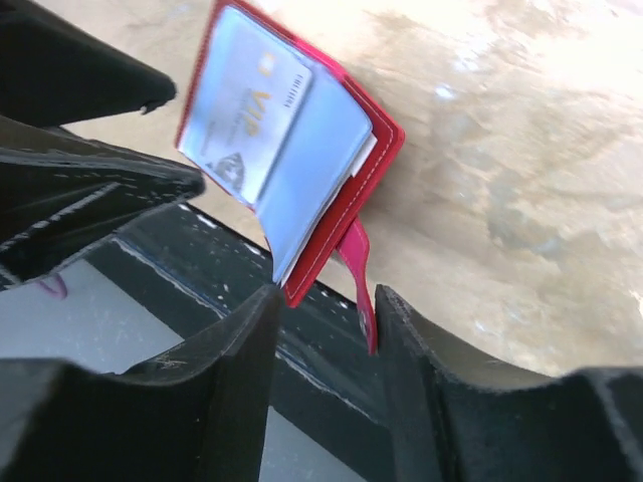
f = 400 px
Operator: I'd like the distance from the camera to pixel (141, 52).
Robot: 26.6cm
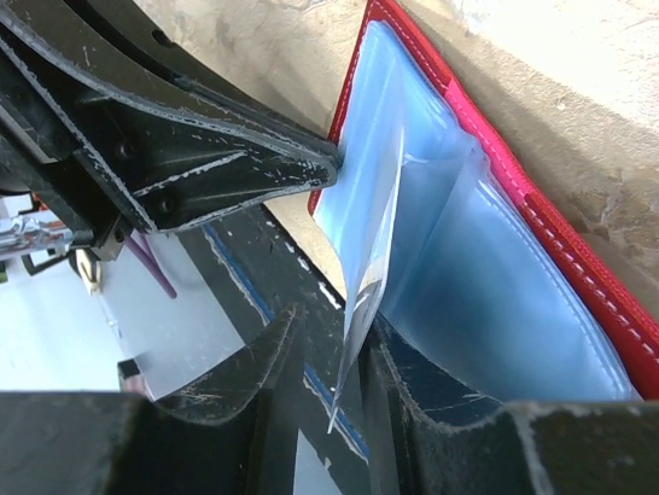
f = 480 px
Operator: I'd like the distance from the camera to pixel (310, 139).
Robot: 18.5cm
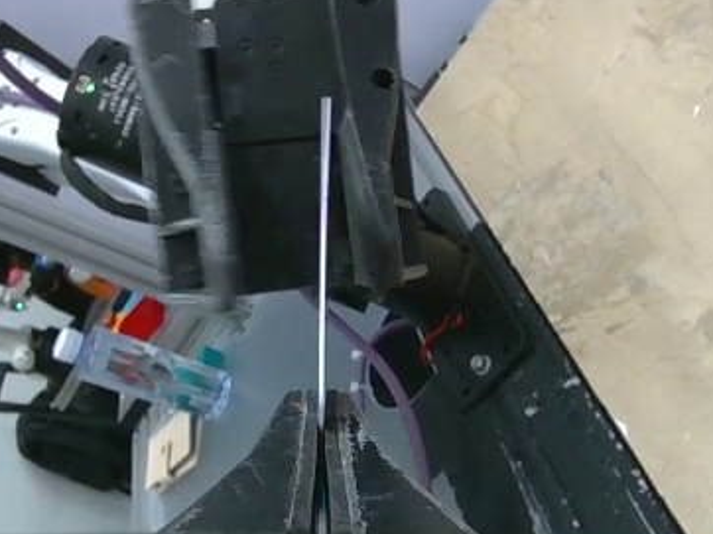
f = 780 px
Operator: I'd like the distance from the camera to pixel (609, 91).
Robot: 51.1cm
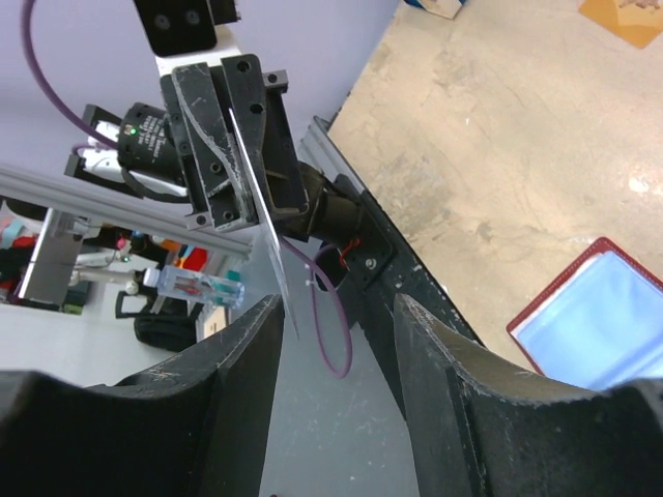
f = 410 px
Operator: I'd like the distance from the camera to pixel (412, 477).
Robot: 37.1cm
